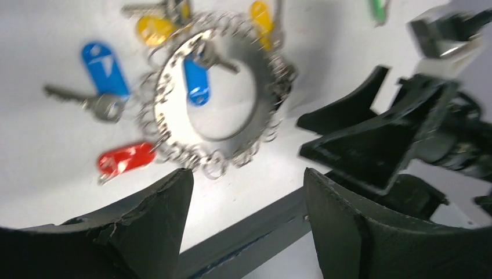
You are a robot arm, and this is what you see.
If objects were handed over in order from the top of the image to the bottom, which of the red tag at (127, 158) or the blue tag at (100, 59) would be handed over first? the blue tag
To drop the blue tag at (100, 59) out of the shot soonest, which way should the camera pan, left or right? right
